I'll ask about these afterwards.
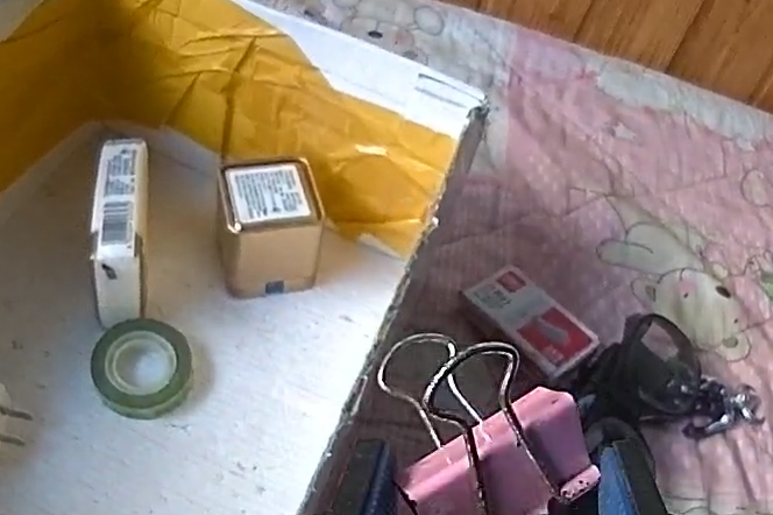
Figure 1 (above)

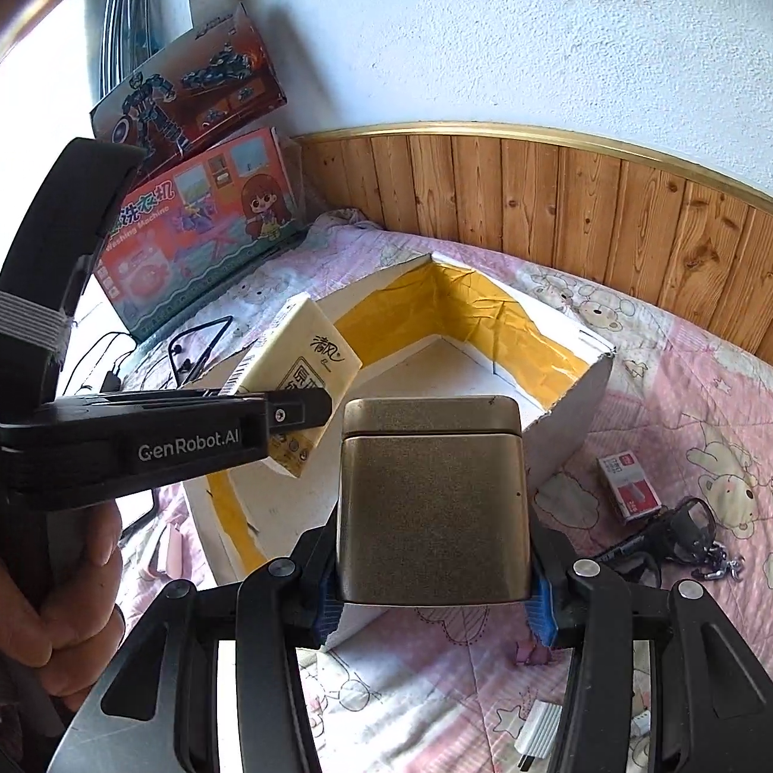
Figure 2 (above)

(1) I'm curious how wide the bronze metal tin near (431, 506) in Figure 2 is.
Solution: Roughly 1.7 inches
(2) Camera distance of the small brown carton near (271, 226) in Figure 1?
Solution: Roughly 12.5 inches
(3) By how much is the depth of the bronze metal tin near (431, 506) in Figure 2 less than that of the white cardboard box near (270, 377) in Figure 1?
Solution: 9.6 inches
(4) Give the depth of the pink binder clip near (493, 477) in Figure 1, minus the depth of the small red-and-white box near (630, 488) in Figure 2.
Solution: -5.9 inches
